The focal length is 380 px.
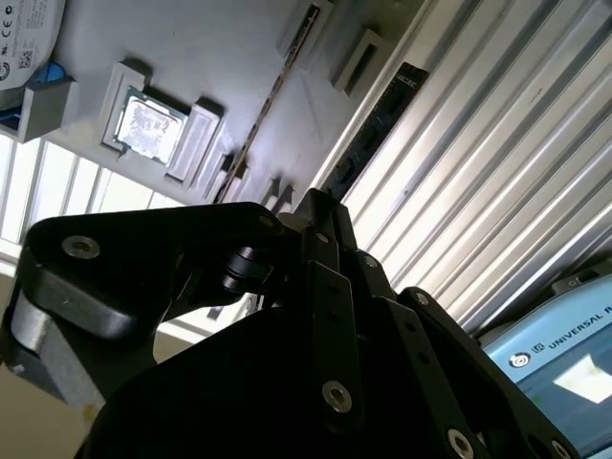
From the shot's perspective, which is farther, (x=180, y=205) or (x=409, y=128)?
(x=180, y=205)

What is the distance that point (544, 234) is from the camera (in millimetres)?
293

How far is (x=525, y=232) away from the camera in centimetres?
29.1

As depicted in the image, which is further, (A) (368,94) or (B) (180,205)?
(B) (180,205)

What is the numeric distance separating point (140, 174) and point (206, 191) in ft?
0.15

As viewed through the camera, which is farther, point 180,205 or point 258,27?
point 180,205

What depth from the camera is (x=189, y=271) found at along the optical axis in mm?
92

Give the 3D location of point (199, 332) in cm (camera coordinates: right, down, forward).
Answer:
(-9.5, 9.4, 34.1)

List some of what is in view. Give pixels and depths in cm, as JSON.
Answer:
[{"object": "processor chip", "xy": [148, 129], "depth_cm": 23.1}, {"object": "grey fixture plate", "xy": [221, 49], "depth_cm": 21.9}, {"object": "ram", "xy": [273, 93], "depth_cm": 23.1}, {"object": "dark strip", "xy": [375, 129], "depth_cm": 14.2}, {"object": "ribbed aluminium desk", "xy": [497, 143], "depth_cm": 25.6}, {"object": "labelled hard drive", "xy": [29, 29], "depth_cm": 18.6}]

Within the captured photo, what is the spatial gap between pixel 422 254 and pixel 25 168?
0.30m

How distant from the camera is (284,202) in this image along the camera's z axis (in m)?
0.26

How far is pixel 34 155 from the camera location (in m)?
0.26

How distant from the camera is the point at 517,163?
0.862ft

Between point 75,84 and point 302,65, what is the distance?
0.454ft

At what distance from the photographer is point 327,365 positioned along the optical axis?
2.63 inches

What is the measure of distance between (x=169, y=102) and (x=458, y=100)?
0.599 ft

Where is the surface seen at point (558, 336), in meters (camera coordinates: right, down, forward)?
(0.201, 0.085, 0.296)

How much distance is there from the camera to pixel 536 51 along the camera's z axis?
0.745 feet
